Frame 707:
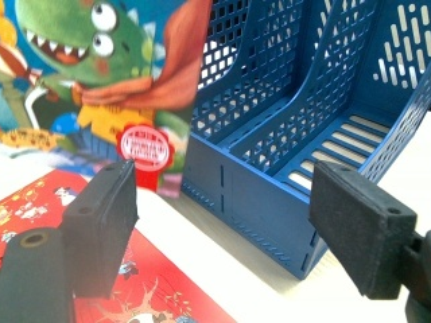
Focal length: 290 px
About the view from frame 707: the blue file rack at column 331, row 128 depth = 0.376 metres.
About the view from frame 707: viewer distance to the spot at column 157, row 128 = 0.166 metres.
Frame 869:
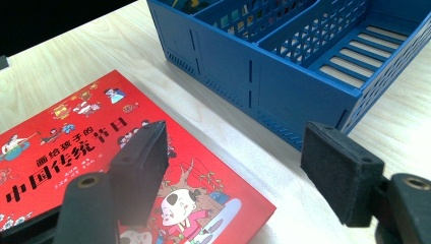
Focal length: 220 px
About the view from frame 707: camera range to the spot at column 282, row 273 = 0.243 metres.
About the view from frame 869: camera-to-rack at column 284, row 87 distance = 0.174 metres.
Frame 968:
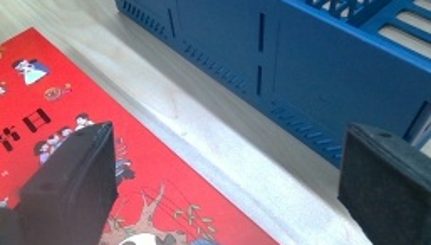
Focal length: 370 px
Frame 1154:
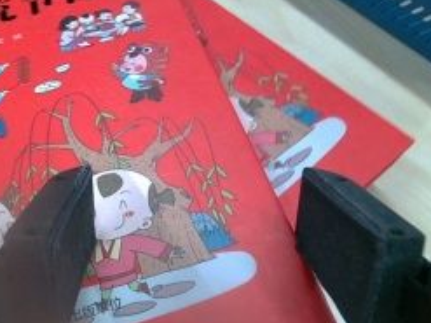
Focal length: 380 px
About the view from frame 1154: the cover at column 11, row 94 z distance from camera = 0.127 metres.
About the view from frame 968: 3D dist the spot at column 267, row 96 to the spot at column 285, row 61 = 0.036 metres.
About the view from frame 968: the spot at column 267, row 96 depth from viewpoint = 0.220 metres.
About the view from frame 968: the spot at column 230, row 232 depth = 0.154 metres.
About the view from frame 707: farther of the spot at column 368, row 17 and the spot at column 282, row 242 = The spot at column 368, row 17.
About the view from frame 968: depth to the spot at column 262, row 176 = 0.210 metres.
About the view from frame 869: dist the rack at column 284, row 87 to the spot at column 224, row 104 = 0.095 metres.
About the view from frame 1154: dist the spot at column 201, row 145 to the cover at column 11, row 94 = 0.074 metres.
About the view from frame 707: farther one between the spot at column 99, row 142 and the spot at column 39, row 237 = The spot at column 99, row 142.
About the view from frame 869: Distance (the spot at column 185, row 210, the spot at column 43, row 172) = 0.134 metres.
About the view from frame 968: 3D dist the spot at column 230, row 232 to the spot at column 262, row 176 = 0.061 metres.
